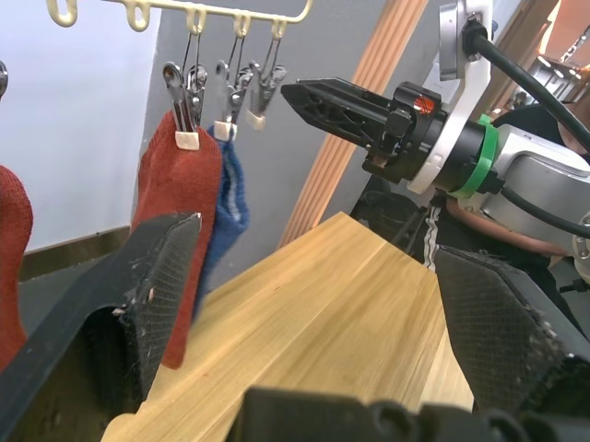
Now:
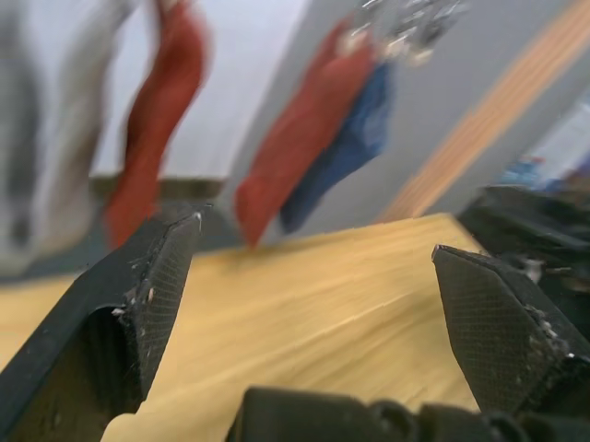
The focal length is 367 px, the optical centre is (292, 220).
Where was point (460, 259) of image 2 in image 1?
on the gripper
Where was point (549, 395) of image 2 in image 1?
on the gripper
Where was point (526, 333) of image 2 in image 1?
on the gripper
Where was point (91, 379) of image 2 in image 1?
on the gripper
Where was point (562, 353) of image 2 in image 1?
on the gripper
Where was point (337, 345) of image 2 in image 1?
hidden
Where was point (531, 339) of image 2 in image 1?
on the gripper
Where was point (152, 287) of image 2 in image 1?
on the gripper
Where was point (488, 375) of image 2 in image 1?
on the gripper
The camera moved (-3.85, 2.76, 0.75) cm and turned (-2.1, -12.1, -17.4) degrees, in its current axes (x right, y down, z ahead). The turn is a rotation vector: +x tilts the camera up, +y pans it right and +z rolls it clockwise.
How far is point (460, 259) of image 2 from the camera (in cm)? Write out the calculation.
Match in image 1: it moves with the camera, so can't triangulate
Estimated depth ≈ 9.3 cm
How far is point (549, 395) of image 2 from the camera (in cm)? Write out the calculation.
Match in image 1: it moves with the camera, so can't triangulate
Estimated depth ≈ 6.3 cm
